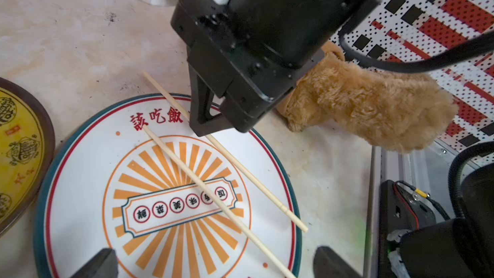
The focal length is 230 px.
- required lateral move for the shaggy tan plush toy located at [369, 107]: Right
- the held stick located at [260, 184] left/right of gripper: Right
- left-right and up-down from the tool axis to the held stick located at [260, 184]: 4.4 cm right / 5.2 cm down
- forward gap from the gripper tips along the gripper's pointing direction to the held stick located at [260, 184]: 10.9 cm
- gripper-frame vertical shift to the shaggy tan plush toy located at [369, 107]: 0.9 cm up
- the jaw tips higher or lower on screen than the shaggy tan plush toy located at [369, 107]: Lower
